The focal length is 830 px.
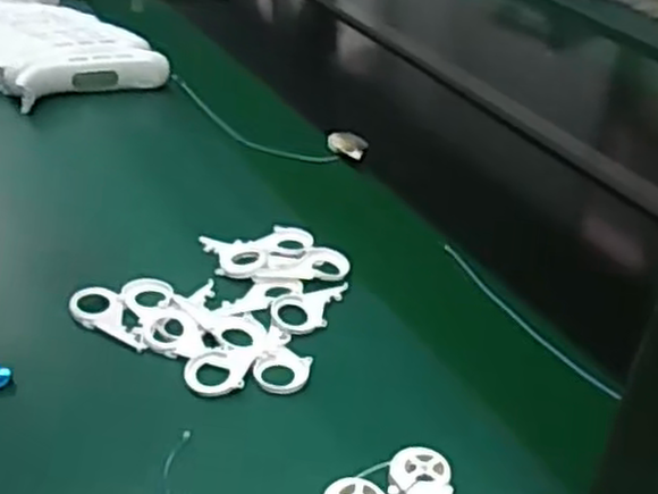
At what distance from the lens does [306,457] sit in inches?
24.66

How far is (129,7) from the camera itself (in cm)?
160.1

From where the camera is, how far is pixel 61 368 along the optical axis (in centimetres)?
70.1

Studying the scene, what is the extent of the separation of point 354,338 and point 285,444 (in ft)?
0.463

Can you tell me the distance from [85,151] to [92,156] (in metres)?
0.019

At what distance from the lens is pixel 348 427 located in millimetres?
654

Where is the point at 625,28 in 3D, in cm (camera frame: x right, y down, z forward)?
(62.0, -45.1, 176.7)

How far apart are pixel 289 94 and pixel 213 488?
2047 millimetres

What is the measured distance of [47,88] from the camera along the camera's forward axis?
1.137 m

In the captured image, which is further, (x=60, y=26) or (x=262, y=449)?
(x=60, y=26)

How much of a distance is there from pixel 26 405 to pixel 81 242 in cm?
23.9

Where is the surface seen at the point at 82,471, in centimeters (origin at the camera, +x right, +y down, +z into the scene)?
(-17.7, 16.2, 59.5)

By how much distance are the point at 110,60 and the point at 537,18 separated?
3.539 feet

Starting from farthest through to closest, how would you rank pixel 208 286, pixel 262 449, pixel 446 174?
pixel 446 174 → pixel 208 286 → pixel 262 449

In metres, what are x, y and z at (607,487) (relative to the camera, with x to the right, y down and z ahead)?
(0.176, 0.152, 0.505)

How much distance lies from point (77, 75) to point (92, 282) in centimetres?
44.7

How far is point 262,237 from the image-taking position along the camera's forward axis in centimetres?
87.6

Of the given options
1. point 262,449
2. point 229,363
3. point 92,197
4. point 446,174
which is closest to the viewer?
point 262,449

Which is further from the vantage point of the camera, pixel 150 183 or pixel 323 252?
pixel 150 183

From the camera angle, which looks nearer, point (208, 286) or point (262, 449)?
point (262, 449)

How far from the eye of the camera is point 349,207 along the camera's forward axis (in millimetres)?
953

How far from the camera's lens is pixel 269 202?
0.946m

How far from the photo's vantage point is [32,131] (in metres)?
1.096
